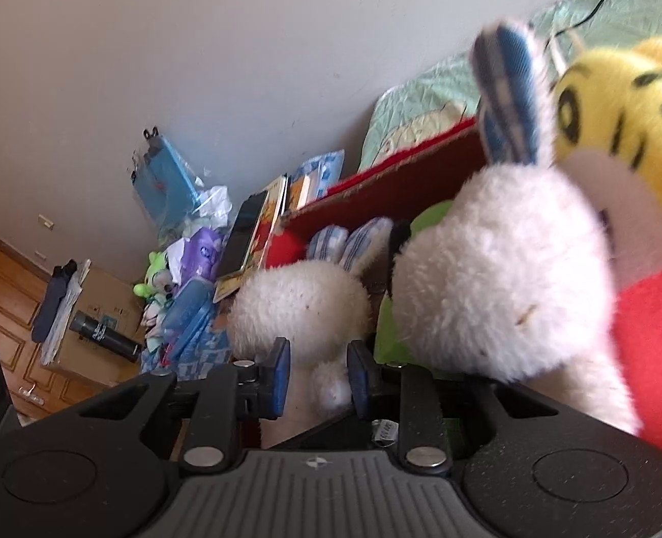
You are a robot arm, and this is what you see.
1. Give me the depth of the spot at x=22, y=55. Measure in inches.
22.7in.
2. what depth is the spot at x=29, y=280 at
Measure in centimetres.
188.5cm.
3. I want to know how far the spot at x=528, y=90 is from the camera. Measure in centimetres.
9.4cm.
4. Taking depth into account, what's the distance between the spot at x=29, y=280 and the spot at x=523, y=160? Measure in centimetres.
268.5cm.
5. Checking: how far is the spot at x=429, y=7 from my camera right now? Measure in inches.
17.6in.
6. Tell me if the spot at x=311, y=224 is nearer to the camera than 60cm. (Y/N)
Y.
